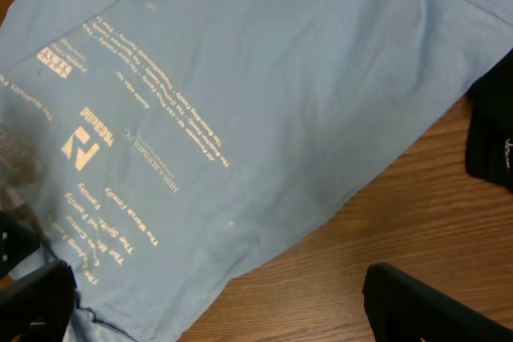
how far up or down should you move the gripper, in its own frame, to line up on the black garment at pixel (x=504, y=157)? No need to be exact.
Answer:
The gripper should go 34 millimetres down.
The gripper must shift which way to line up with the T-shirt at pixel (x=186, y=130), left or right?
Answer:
Left, I think.
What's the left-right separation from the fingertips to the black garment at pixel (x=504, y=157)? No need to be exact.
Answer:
Roughly 227 millimetres right.
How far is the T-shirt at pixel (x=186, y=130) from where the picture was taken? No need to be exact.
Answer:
343 millimetres from the camera.
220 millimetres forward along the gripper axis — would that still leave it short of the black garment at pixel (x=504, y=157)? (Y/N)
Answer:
N.
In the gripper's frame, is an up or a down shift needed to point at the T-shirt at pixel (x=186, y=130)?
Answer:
Shift down.
